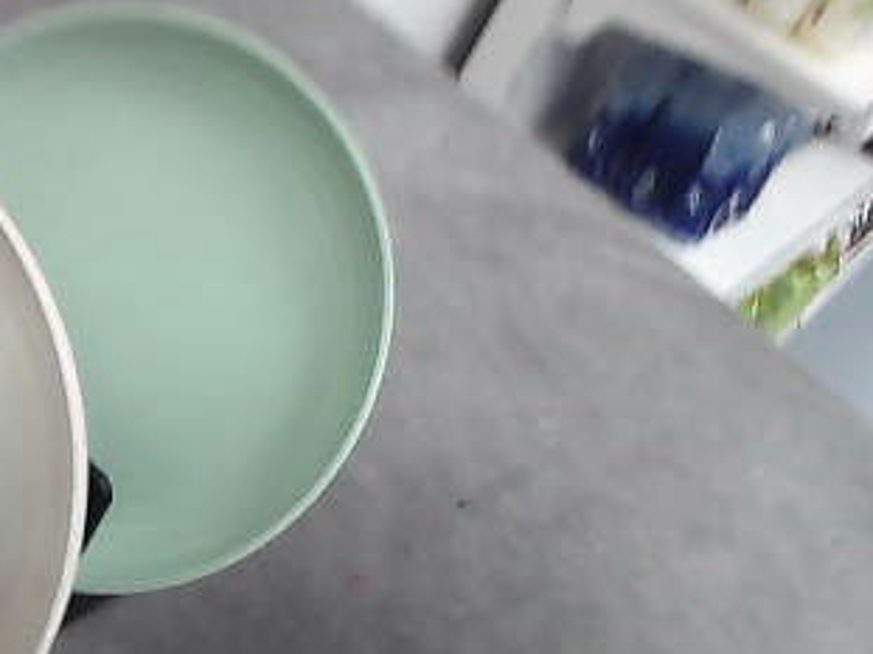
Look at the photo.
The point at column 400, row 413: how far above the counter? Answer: Its height is 0 inches.
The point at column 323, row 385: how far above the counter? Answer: Its height is 4 inches.
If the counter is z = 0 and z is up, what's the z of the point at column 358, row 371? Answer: Its height is 5 inches.
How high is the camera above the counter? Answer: The camera is at 15 inches.
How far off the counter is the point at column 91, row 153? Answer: It's 5 inches up.
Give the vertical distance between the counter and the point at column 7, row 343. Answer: Its height is 6 inches.
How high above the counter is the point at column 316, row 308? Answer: Its height is 5 inches.
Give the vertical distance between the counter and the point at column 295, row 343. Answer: Its height is 4 inches.
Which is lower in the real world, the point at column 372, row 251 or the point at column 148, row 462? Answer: The point at column 148, row 462 is lower.
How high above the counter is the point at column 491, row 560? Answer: It's 0 inches up.
